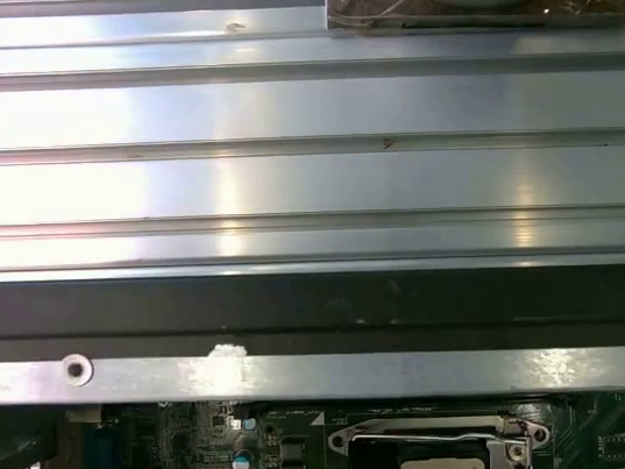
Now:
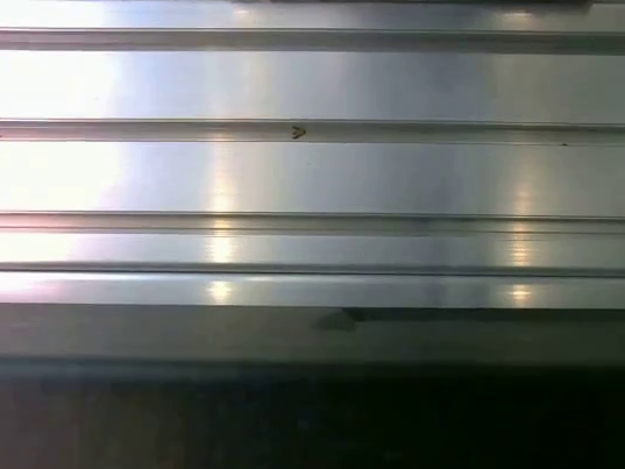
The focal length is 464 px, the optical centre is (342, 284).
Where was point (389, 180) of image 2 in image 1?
[460, 181]
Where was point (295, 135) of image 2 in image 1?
[385, 146]
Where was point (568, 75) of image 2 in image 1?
[605, 87]
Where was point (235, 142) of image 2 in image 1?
[331, 154]
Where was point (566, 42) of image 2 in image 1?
[603, 60]
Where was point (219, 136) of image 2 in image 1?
[318, 150]
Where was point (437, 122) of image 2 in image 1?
[498, 131]
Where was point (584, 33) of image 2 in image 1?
[618, 51]
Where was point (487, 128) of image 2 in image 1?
[539, 134]
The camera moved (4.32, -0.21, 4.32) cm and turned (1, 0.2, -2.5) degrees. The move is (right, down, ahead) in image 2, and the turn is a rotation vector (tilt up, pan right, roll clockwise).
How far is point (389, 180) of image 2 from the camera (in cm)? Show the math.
In image 1: (460, 181)
Lens distortion: small
With the camera's turn undone = (460, 181) rotated by (-1, -0.2, 2.5) degrees = (462, 195)
Disparity in x = 462 − 389 = 73 px
Pixels from centre = 462 − 342 = 120 px
Depth = (focal length × move right − pixels from centre × move ahead) ÷ disparity = (464 × 4.32 − 120 × 4.32) ÷ 73 = (2004.48 − 518.4) ÷ 73 = 1486.08 ÷ 73 = 20.4 cm
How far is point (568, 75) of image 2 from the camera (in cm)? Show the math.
In image 1: (605, 87)
Lens distortion: small
With the camera's turn undone = (605, 87) rotated by (-1, -0.2, 2.5) degrees = (609, 108)
Disparity in x = 609 − 568 = 41 px
Pixels from centre = 609 − 342 = 267 px
Depth = (focal length × move right − pixels from centre × move ahead) ÷ disparity = (464 × 4.32 − 267 × 4.32) ÷ 41 = (2004.48 − 1153.44) ÷ 41 = 851.04 ÷ 41 = 20.8 cm
